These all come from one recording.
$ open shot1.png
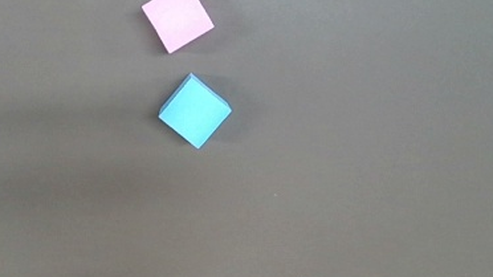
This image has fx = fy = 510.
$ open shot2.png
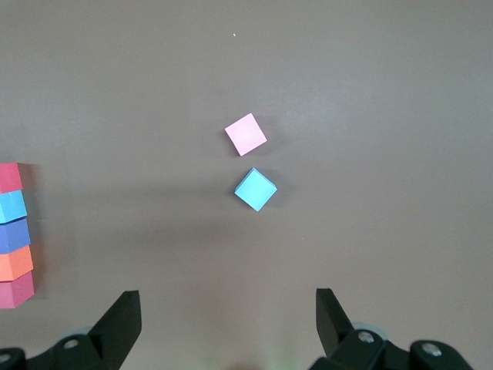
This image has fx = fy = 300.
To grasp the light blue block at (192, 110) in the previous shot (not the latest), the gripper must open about 2.5 inches.
